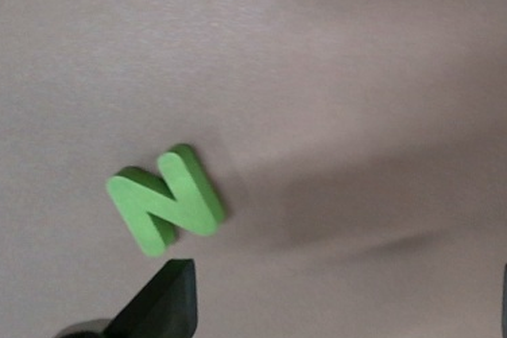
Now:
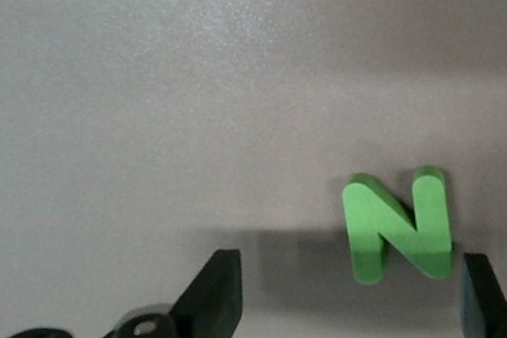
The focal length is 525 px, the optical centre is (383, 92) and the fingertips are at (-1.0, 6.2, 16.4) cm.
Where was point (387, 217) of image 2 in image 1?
[148, 197]
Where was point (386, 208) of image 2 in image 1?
[144, 189]
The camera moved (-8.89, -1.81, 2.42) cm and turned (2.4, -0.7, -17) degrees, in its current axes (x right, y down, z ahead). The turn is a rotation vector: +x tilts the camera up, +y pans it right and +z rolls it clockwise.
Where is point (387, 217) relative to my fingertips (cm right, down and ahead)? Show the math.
Same point in image 1: (148, 197)
Lens distortion: small
Corrected for the turn = (148, 197) rotated by (-2.4, 0.7, 17) degrees = (130, 146)
Shift in x = 130 - 387 = -257 px
Pixels from centre = 130 - 383 = -253 px
Depth = (focal length * move right - pixels from centre * move ahead) / shift = (525 * (-8.89) - (-253) * 2.42) / (-257) = (-4667.25 - (-612.26)) / (-257) = -4054.99 / (-257) = 15.8 cm
Right of the camera = (x - centre x) * depth / focal length = (387 - 383) * 15.8 / 525 = 0.1 cm
Down from the camera = (y - centre y) * depth / focal length = (217 - 92) * 15.8 / 525 = 3.8 cm
Offset = (right, down, depth) - fingertips = (0.1, 3.8, 15.8) - (-1.0, 6.2, 16.4) = (1.1, -2.4, -0.6) cm
Between the fingers? no
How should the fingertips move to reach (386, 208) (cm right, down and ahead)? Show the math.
Same point in image 1: (144, 189)
Lens distortion: small
Corrected for the turn = (144, 189) rotated by (-2.4, 0.7, 17) degrees = (129, 137)
Shift in x = 129 - 386 = -257 px
Pixels from centre = 129 - 383 = -254 px
Depth = (focal length * move right - pixels from centre * move ahead) / shift = (525 * (-8.89) - (-254) * 2.42) / (-257) = (-4667.25 - (-614.68)) / (-257) = -4052.57 / (-257) = 15.8 cm
Right of the camera = (x - centre x) * depth / focal length = (386 - 383) * 15.8 / 525 = 0.1 cm
Down from the camera = (y - centre y) * depth / focal length = (208 - 92) * 15.8 / 525 = 3.5 cm
Offset = (right, down, depth) - fingertips = (0.1, 3.5, 15.8) - (-1.0, 6.2, 16.4) = (1.1, -2.7, -0.6) cm
Between the fingers? no
